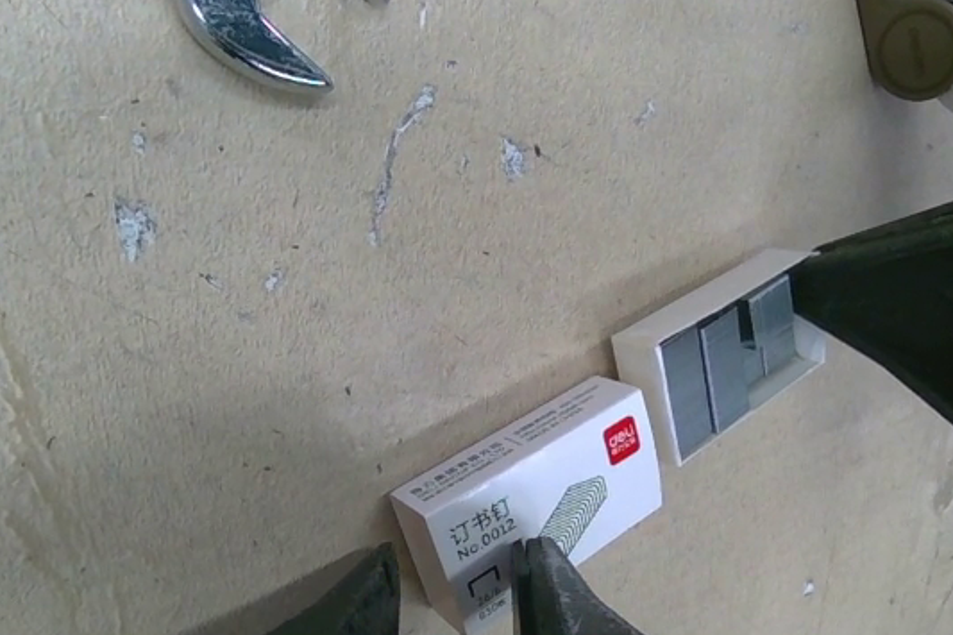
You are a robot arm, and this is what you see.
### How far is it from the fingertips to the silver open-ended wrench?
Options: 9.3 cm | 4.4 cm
9.3 cm

